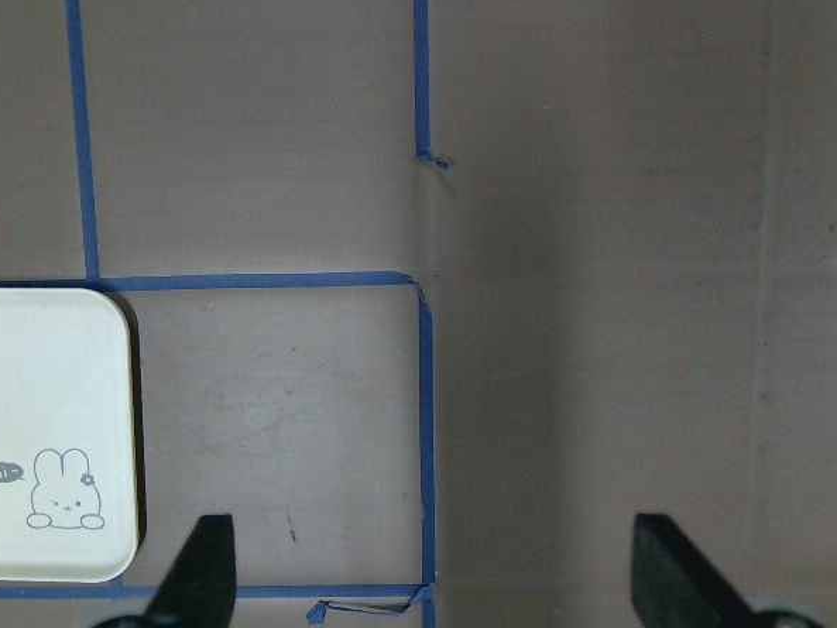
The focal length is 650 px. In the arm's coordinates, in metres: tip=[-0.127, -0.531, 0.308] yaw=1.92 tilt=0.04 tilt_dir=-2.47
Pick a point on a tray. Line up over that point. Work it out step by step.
Tray: pixel (19, 373)
Going straight down, the gripper lands at: (415, 340)
Offset right in the picture ≈ -0.291 m
Offset up in the picture ≈ -0.020 m
Picture right, in the arm's axes = (cos(yaw), sin(yaw)) = (cos(1.92), sin(1.92)) = (-0.342, 0.940)
Picture up, in the arm's axes = (-sin(yaw), cos(yaw)) = (-0.940, -0.342)
Move = offset right · picture right + offset up · picture up = -0.291 · (-0.342, 0.940) + (-0.020) · (-0.940, -0.342) = (0.118, -0.267) m
New position = tip + move = (-0.127, -0.531) + (0.118, -0.267) = (-0.009, -0.798) m
Distance to move = √(0.118² + (-0.267)²) = 0.292 m
Lined up already (within 0.02 m)? 0.292 ≥ 0.02, so no
